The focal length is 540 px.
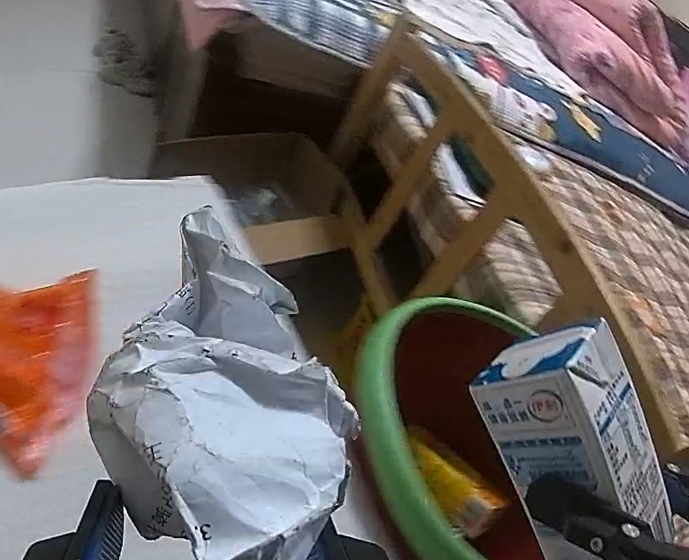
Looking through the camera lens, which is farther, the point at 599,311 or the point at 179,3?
the point at 179,3

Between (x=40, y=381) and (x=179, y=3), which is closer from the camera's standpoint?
(x=40, y=381)

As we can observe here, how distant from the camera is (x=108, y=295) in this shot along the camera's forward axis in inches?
12.94

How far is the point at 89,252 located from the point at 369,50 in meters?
0.696

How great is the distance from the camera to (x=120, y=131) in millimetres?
1177

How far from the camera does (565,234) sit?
0.530 metres

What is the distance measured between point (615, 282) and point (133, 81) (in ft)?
3.979

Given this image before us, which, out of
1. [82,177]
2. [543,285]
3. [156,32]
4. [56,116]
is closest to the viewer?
[543,285]

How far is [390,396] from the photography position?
32.6 cm

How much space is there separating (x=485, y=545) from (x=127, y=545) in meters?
0.375

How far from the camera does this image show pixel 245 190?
95.7cm

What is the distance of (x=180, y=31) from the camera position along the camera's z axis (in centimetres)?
99.6

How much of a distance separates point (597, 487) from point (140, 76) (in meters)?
1.419

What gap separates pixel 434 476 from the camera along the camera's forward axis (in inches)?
18.83

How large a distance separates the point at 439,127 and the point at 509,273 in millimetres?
231

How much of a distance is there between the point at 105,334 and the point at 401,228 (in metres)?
0.580

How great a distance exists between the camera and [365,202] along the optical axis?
37.20 inches

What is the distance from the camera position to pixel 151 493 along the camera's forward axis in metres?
0.091

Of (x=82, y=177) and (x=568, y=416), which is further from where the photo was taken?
(x=82, y=177)

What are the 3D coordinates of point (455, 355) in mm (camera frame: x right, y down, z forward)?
(102, 65, 479)

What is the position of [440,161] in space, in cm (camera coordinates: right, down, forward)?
(14.3, -17.1, 75.9)

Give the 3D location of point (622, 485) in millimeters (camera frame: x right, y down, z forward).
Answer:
(107, 68, 169)

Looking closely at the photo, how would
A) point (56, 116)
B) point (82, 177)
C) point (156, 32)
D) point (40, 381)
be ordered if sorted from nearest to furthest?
point (40, 381), point (82, 177), point (56, 116), point (156, 32)
